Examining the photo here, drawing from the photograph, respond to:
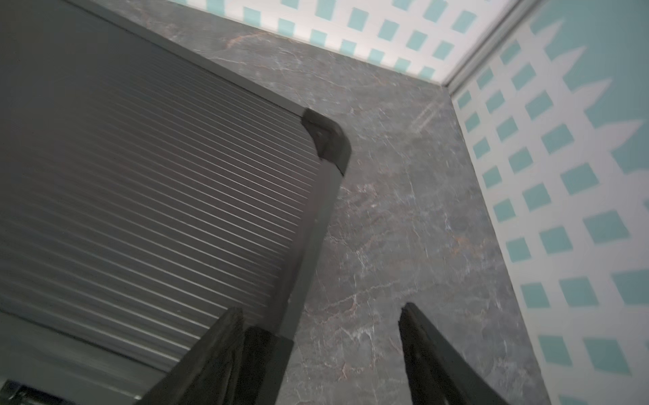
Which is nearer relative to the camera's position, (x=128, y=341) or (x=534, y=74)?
(x=128, y=341)

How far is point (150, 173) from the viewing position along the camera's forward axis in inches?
5.50

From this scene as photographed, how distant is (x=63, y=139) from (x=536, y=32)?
0.593 metres

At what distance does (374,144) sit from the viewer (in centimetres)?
34.3

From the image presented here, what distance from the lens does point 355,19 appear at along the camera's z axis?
1.354 ft

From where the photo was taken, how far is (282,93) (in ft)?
1.104

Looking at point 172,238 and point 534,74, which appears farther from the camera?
point 534,74

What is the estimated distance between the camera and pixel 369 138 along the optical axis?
347mm

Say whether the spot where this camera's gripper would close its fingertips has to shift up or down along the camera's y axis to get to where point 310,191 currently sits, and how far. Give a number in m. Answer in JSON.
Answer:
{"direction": "up", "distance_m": 0.054}

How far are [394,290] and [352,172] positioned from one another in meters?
0.145

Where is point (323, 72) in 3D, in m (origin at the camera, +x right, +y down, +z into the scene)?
(0.008, -0.193, 0.381)

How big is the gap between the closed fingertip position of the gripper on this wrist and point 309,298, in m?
0.139

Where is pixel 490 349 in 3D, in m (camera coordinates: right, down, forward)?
(0.195, 0.163, 0.258)

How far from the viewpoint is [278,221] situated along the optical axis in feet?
0.486

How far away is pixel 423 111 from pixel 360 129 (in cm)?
15.0

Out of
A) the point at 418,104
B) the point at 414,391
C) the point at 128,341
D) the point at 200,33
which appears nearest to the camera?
the point at 414,391

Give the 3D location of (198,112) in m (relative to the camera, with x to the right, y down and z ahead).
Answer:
(-0.088, -0.057, 0.166)

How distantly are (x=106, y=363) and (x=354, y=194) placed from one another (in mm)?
249

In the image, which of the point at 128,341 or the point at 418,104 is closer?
the point at 128,341

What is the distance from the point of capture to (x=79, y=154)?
134 mm

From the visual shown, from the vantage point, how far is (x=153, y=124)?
6.01 inches

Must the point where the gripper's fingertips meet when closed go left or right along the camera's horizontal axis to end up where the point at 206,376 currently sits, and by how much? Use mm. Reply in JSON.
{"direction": "left", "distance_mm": 34}

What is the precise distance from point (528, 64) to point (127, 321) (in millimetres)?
568

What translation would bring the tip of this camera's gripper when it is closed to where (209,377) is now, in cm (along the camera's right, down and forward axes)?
(-3.5, 0.2, -2.5)

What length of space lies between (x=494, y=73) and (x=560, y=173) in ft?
0.724

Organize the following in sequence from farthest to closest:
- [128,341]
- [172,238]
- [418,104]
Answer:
[418,104] → [172,238] → [128,341]

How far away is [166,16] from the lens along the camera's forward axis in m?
0.333
